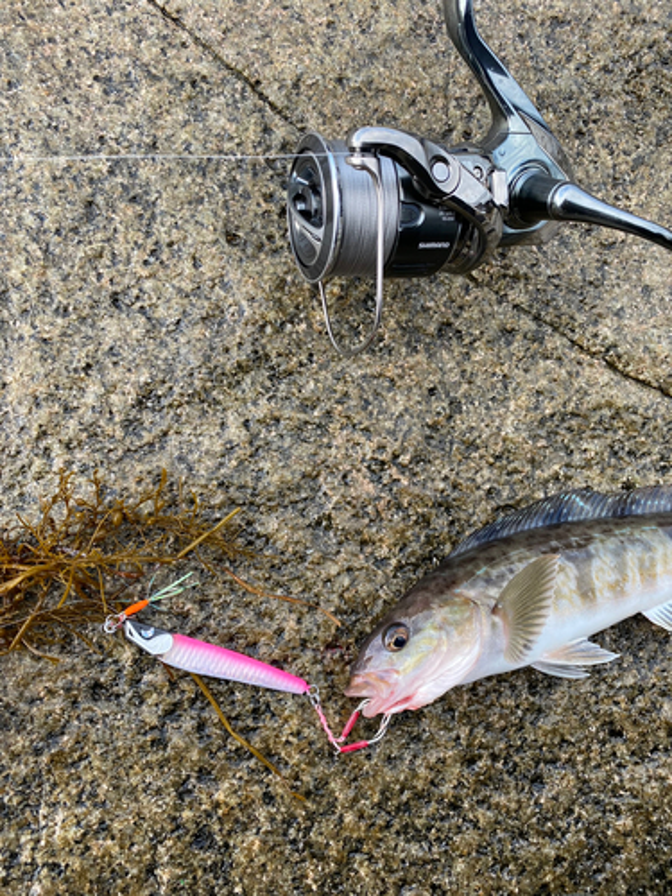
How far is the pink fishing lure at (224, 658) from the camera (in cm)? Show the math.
Edge pixels: (124, 634), (308, 692)
Actual size ≈ 6.9 cm
Size in the image = √((308 − 124)² + (692 − 634)²) = 193 px
Focal length ≈ 690 px
Depth = focal length × actual size / size in the image = 690 × 6.9 / 193 = 24.7 cm
